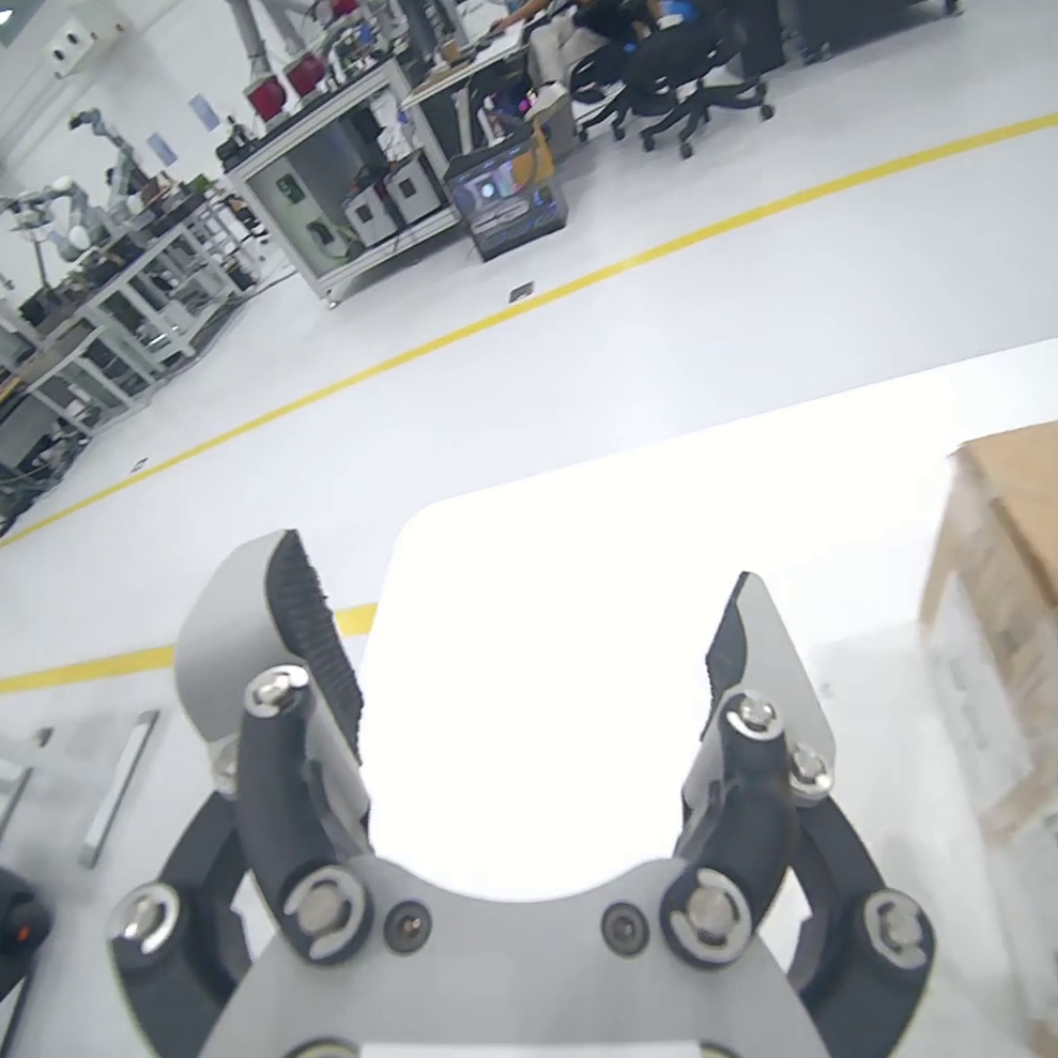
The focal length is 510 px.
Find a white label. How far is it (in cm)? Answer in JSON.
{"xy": [993, 749], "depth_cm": 22.8}
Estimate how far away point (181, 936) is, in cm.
6.8
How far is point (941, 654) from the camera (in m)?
0.284
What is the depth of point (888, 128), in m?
1.779
